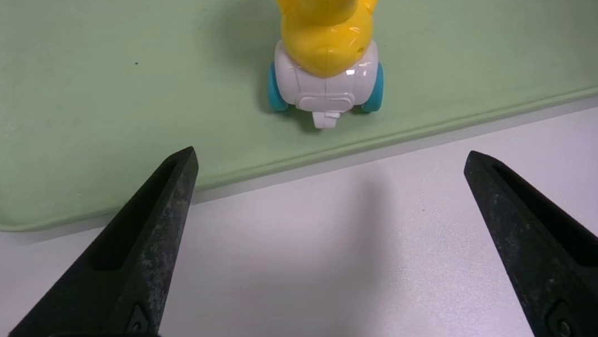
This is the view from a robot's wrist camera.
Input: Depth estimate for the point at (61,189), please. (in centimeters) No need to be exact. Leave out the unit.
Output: 19
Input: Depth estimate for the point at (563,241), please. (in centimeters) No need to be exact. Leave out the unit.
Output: 8
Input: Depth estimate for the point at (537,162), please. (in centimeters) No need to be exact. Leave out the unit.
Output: 19
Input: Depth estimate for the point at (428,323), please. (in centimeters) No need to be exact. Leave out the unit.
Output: 16
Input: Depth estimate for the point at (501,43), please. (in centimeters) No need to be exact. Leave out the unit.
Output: 20
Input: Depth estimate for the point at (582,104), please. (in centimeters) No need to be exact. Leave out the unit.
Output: 19
